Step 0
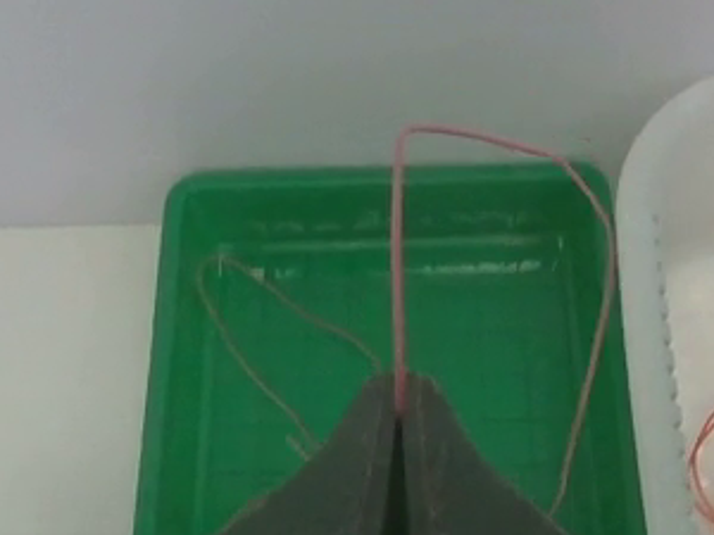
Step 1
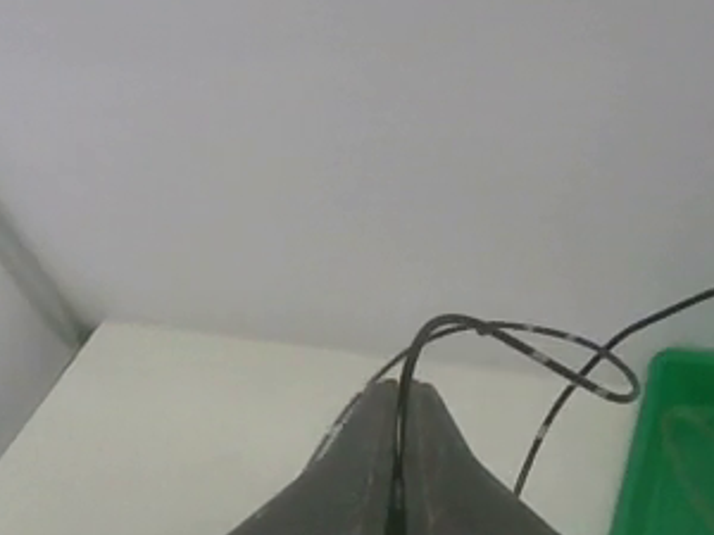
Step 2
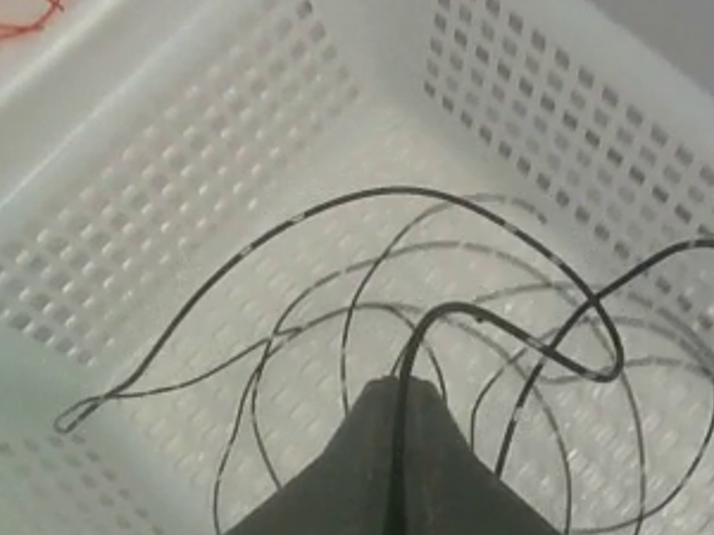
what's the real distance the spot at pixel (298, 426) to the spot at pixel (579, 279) About 13.0 cm.
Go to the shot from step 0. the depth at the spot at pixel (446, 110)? About 49.1 cm.
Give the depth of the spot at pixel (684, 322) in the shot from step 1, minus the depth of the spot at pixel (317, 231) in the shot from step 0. 17.6 cm.
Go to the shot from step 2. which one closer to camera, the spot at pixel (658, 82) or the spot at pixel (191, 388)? The spot at pixel (658, 82).
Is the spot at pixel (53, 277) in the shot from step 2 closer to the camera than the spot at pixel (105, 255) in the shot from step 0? Yes.
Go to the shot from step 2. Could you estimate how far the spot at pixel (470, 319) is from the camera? About 38.0 cm.
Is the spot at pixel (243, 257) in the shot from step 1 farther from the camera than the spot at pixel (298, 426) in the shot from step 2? Yes.
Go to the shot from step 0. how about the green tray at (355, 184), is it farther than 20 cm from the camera Yes.
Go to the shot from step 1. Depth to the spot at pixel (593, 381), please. About 82.8 cm.
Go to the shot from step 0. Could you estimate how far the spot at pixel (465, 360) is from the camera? About 53.9 cm.
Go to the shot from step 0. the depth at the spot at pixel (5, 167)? About 55.0 cm.
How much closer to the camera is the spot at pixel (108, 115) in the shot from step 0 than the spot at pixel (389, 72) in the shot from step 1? 18.6 cm.
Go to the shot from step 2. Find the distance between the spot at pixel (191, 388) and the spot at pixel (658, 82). About 22.2 cm.
